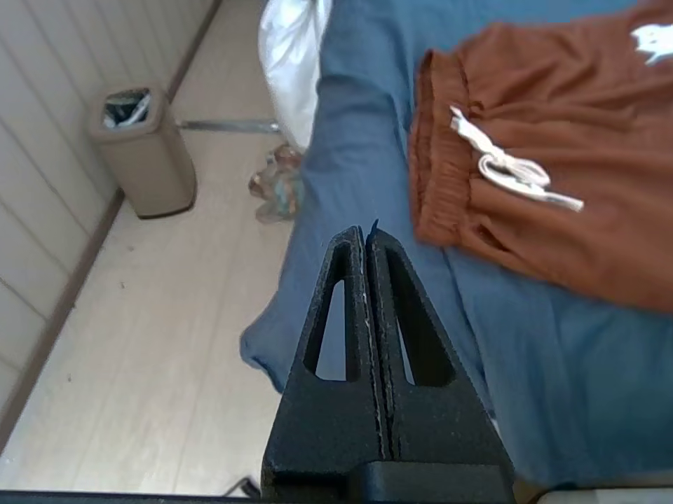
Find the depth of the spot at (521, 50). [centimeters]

48.7

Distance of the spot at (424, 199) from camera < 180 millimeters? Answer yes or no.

no

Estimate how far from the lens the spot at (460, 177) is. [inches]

15.5

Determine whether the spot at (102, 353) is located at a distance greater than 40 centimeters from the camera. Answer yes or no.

yes

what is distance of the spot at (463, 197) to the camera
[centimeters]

38.6

